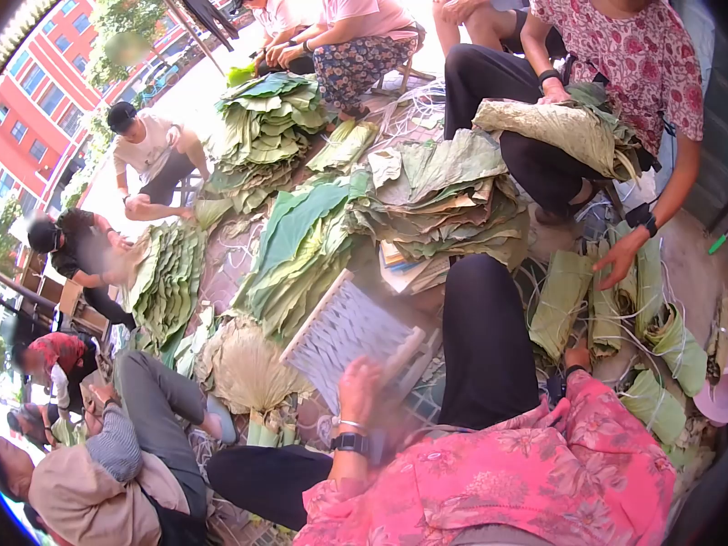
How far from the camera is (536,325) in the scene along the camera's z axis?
59.2 centimetres

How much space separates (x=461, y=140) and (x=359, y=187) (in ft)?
0.904

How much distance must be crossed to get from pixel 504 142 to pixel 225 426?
1.102 m

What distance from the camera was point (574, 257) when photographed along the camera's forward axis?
591mm

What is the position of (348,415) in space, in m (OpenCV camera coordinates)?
(-0.027, 0.253, 0.450)

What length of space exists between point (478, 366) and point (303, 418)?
1.976ft

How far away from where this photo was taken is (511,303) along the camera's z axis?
14.44 inches

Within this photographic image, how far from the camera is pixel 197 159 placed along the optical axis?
1.262 meters

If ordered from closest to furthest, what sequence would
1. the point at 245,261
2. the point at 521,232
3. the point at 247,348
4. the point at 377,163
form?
the point at 521,232 < the point at 377,163 < the point at 247,348 < the point at 245,261

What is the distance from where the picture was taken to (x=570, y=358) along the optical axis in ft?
1.613

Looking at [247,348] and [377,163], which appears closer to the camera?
[377,163]

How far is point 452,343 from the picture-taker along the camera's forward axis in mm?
407

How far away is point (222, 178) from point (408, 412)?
120.5 cm

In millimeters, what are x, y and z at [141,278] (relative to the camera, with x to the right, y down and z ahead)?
(-978, 37, 948)

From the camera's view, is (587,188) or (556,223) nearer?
(587,188)

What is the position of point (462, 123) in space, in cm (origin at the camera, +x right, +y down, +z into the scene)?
(29.1, -43.6, 70.0)

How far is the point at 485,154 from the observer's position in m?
0.564

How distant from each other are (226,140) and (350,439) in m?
1.252

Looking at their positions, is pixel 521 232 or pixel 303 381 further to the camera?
pixel 303 381

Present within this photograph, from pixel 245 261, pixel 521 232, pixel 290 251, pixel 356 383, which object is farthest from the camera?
pixel 245 261

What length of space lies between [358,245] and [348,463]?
53.7 cm

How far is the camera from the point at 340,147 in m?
1.090

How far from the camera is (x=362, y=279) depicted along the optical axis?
0.775 m
